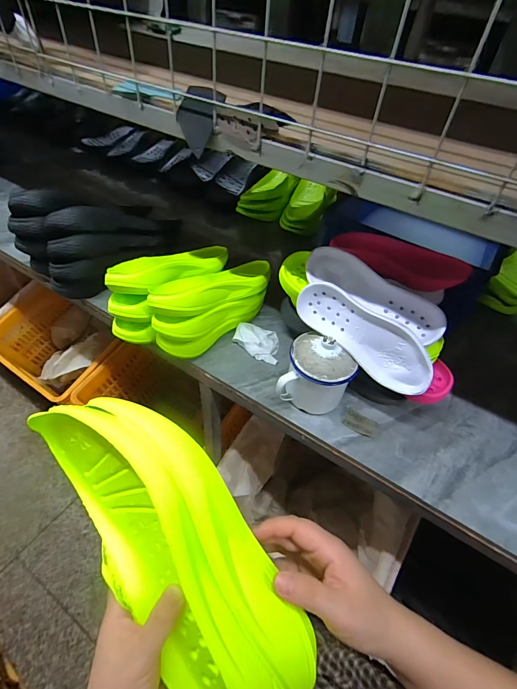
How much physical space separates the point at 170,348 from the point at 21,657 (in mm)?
1195

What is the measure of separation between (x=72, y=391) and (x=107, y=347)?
0.197 meters

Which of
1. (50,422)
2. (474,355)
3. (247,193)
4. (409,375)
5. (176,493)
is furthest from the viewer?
(247,193)

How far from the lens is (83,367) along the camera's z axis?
47.05 inches

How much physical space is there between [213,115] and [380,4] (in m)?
2.100

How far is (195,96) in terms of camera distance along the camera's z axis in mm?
448

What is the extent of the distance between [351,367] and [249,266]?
1.101 ft

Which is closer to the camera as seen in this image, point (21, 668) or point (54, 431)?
point (54, 431)

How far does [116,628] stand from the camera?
10.41 inches

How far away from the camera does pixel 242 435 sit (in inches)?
37.71

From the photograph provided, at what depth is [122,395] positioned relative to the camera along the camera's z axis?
4.141ft

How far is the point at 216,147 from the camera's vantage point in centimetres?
46.5

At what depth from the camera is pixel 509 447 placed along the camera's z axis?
22.48 inches

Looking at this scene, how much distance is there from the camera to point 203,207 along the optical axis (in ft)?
3.733

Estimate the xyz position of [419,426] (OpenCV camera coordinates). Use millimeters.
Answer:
(275, 141, 585)

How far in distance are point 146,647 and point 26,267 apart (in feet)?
2.702

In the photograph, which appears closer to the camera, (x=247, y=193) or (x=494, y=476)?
(x=494, y=476)

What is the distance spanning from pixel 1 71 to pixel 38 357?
112.6cm

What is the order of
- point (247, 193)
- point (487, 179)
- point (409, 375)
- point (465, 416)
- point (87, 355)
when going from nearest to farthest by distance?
point (487, 179)
point (409, 375)
point (465, 416)
point (247, 193)
point (87, 355)

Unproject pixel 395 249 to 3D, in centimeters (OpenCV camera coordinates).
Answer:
(26.0, -18.1, 64.8)

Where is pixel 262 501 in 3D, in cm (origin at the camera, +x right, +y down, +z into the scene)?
(1.4, 50.5, 110.1)

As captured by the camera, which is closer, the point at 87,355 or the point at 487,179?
the point at 487,179

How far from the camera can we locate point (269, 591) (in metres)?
0.257
